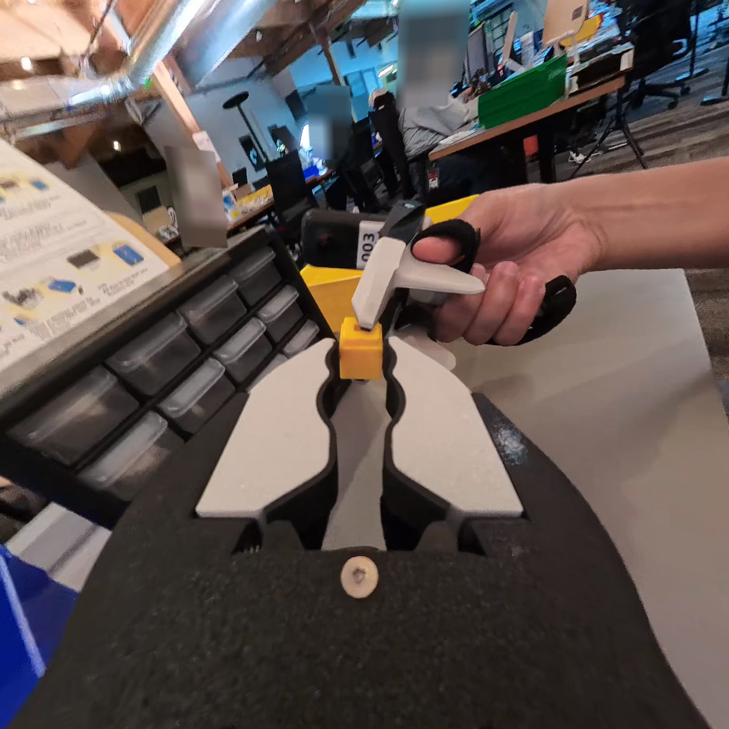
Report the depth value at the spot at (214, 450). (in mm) Approx. 75 millimetres.
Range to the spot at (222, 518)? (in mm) Approx. 62 millimetres.
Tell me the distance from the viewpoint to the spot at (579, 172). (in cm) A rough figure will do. Approx. 242 centimetres.
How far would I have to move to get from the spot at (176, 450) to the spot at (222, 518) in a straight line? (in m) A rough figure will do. Approx. 0.22 metres.
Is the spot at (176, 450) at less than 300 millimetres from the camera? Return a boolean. True
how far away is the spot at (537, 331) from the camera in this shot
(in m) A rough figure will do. Approx. 0.21 metres.
